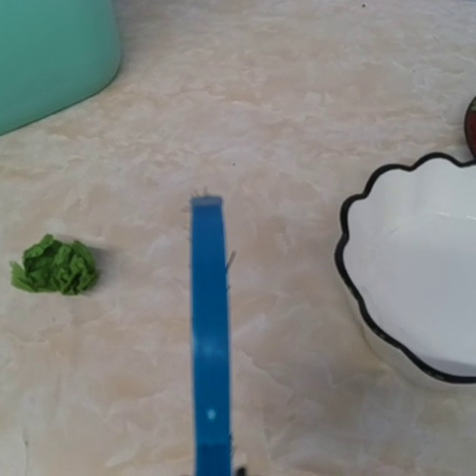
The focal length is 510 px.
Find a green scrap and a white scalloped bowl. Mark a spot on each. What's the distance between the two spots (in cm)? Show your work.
Green scrap: at (56, 267), depth ~ 28.8 cm
White scalloped bowl: at (430, 257), depth ~ 27.9 cm
Difference in the image plane ~ 21.8 cm
Depth difference = 28.8 - 27.9 = 0.9 cm
Straight-line distance = sqrt(difference in the image plane**2 + depth difference**2) = sqrt(21.8**2 + 0.9**2) = 21.8 cm
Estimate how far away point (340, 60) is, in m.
0.41
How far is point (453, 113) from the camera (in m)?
0.36
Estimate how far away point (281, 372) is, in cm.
25.9
